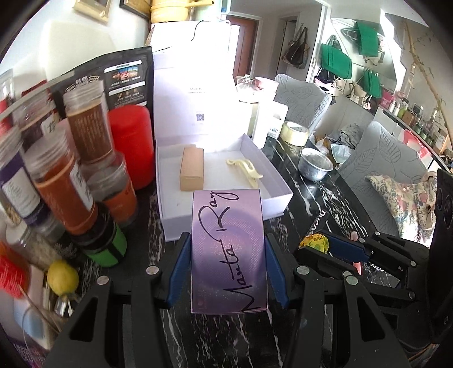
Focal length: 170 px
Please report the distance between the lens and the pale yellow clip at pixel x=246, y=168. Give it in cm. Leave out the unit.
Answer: 35.6
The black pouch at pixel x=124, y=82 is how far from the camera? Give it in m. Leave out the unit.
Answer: 0.269
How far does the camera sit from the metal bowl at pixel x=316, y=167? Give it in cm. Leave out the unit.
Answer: 37.2
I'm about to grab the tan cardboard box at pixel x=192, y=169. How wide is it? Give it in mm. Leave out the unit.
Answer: 45
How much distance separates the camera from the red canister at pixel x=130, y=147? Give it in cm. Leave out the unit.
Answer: 25.3
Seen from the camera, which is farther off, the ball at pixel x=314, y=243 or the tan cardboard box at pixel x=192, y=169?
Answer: tan cardboard box
